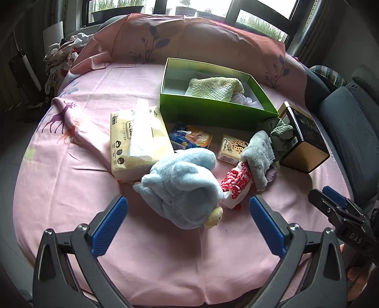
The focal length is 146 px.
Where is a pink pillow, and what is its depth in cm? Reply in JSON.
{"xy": [189, 40], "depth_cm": 44.2}
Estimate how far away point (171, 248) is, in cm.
16.5
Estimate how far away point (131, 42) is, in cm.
41.3
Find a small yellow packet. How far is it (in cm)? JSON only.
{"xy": [230, 148], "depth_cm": 25.7}
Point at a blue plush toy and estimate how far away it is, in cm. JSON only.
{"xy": [185, 189], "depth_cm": 14.2}
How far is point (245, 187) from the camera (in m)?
0.204
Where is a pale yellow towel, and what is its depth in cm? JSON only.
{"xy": [212, 88], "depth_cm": 34.3}
